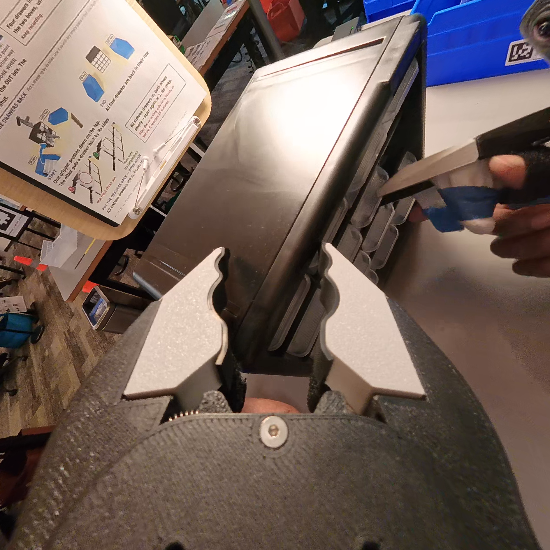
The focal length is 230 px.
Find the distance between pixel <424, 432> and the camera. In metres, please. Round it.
about 0.05 metres

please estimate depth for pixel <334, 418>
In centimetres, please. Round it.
about 5 centimetres

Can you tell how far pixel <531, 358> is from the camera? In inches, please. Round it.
about 9 inches

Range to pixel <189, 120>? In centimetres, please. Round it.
about 41 centimetres

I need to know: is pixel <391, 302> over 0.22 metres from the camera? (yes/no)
no

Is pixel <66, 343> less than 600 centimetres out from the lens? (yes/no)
yes

